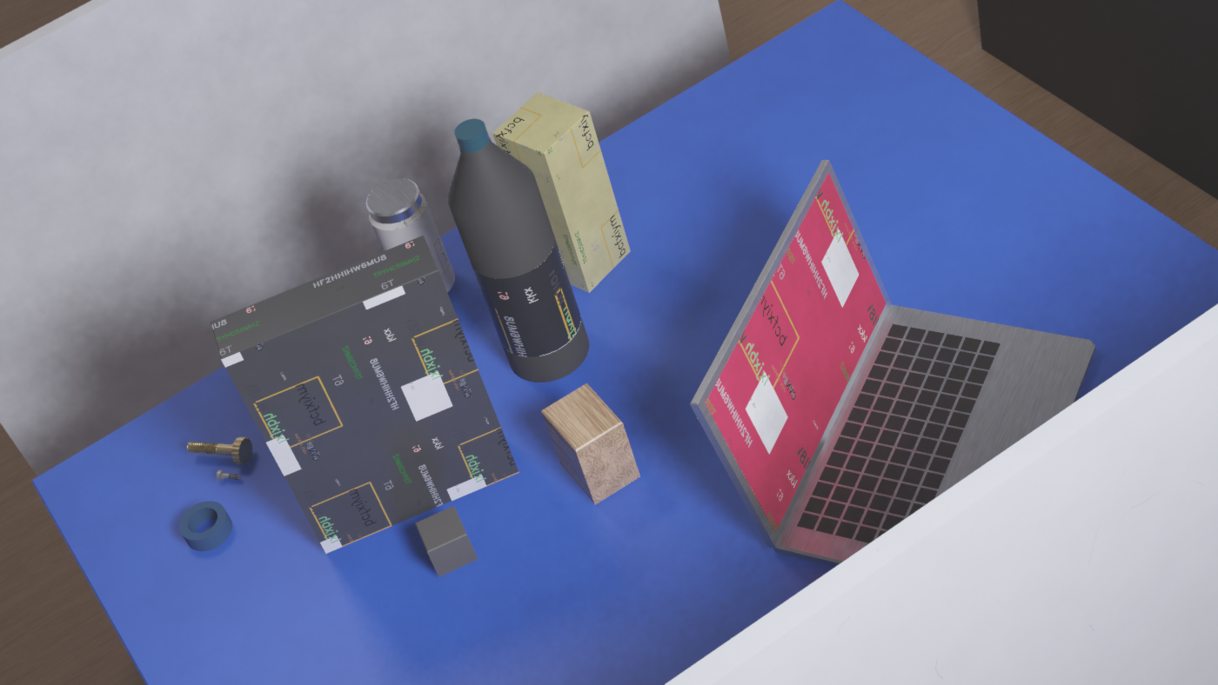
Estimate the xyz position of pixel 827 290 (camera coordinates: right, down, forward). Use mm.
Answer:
(209, -49, 1805)

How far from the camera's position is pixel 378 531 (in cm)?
187.2

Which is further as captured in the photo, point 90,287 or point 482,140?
point 90,287

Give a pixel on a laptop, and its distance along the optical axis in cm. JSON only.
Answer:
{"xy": [864, 390], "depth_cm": 184.3}

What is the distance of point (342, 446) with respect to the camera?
1781 millimetres

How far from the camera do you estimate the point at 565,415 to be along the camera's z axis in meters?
1.809

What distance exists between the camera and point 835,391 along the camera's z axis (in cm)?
182.4

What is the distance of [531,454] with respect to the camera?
1899mm

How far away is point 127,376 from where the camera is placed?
2.445m

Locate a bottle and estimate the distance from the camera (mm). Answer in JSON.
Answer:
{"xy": [515, 258], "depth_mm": 1837}

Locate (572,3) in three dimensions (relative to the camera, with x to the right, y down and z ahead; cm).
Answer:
(-4.8, -45.2, 250.9)

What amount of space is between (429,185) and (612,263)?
1.852ft

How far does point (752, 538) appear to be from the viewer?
69.52 inches

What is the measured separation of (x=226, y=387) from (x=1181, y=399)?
1104 millimetres

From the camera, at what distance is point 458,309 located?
2.068 metres

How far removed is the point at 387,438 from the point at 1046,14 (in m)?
1.574

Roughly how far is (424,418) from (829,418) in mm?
388

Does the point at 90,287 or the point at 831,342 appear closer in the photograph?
the point at 831,342

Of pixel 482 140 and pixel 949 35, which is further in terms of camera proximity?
pixel 949 35
